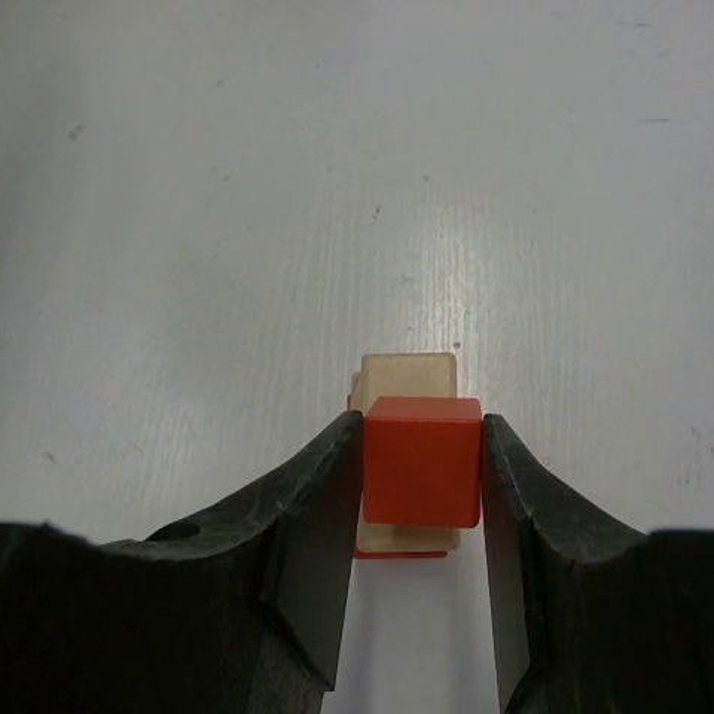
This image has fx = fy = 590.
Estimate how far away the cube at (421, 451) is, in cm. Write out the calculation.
Physical span ~ 3.3 cm
Edge pixels: (420, 523), (423, 397)
Span in the image = sqrt((423 - 420)**2 + (523 - 397)**2) = 126 px
Depth = focal length * physical span / span in the image = 590 * 3.3 / 126 = 15.5 cm
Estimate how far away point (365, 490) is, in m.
0.147
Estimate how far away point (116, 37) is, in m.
0.311
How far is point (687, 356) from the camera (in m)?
0.262
